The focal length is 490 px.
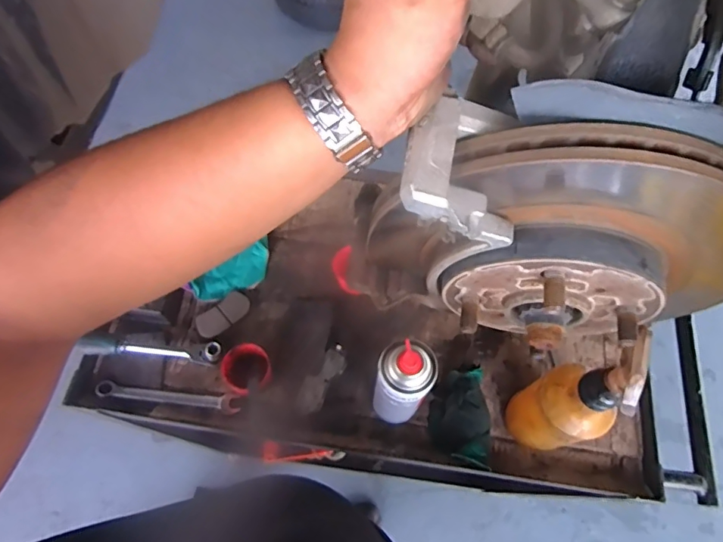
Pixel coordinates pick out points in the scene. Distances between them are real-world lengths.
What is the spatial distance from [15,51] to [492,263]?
1.134 feet

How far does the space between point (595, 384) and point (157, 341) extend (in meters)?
0.597

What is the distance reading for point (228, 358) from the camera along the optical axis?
2.296 feet

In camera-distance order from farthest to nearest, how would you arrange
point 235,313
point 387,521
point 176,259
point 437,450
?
point 387,521 → point 235,313 → point 437,450 → point 176,259

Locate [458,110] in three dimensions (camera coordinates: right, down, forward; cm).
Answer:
(5.2, -8.6, 25.9)

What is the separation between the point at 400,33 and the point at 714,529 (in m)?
1.743

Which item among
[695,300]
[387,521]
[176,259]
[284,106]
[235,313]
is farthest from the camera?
[387,521]

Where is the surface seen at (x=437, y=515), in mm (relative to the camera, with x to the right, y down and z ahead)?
(219, 699, 1390)

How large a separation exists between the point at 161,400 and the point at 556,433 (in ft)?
1.744

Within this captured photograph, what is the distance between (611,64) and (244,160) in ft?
0.652

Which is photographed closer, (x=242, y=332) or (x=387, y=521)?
(x=242, y=332)

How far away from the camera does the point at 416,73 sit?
220 millimetres

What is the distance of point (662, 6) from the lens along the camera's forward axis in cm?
24.4

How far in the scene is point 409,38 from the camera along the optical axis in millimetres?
208

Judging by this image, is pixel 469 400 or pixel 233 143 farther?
pixel 469 400

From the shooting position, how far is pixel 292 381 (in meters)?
0.703

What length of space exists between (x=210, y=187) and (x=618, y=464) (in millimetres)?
690

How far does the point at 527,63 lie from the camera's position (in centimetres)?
26.1

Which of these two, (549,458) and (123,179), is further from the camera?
(549,458)

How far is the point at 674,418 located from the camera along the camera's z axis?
2.360ft

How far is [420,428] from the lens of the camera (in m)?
0.689

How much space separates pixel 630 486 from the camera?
0.668 m

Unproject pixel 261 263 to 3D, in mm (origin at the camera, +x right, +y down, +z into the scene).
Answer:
(-166, -13, 804)
